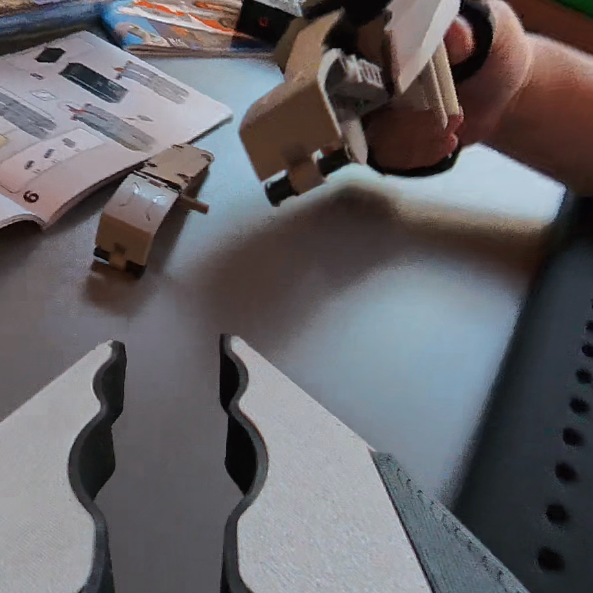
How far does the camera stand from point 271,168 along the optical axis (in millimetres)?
159

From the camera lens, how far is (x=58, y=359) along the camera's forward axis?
196 millimetres

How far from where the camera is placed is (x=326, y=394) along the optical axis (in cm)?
23.7

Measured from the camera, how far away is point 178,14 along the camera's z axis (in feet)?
1.551

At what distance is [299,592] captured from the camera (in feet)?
0.220

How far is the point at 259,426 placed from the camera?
0.099 meters

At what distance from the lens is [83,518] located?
72 mm

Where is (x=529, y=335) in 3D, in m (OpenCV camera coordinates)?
(0.107, 0.024, 0.301)

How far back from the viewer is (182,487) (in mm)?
178

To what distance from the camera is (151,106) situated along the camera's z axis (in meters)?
0.357

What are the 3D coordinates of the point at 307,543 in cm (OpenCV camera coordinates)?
(0.1, 3.5, 7.5)
